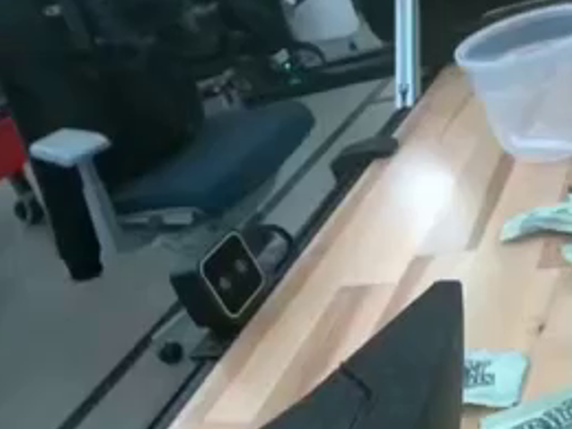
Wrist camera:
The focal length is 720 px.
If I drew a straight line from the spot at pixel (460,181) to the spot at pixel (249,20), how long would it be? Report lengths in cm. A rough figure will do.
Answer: About 47 centimeters apart.
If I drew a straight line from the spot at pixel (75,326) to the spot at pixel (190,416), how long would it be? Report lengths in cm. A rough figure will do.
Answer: About 239 centimeters apart.
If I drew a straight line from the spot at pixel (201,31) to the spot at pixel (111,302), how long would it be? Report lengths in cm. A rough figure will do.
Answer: About 197 centimeters apart.
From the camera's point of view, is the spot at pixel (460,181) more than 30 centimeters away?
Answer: Yes.
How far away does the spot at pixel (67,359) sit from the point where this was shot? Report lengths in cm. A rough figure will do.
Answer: Estimated at 251 centimeters.
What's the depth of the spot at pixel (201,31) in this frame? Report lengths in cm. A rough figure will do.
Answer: The depth is 91 centimeters.
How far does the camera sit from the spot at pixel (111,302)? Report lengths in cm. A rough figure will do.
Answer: Depth: 274 centimeters.
